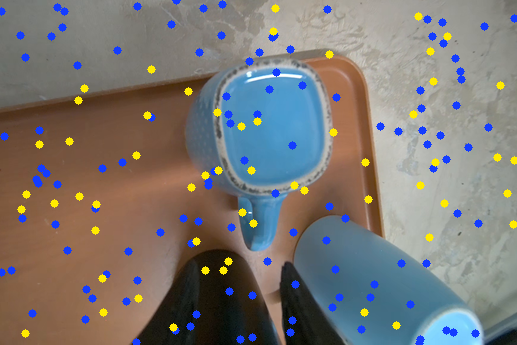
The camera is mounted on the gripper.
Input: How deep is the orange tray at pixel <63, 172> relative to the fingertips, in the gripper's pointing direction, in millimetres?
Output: 75 mm
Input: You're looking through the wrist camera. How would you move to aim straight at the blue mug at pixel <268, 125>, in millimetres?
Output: Right by 10 mm, up by 63 mm
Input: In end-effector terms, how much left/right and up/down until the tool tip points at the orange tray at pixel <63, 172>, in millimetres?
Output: Left by 139 mm, up by 9 mm
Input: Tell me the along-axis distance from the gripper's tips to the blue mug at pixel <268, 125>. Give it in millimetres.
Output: 16 mm
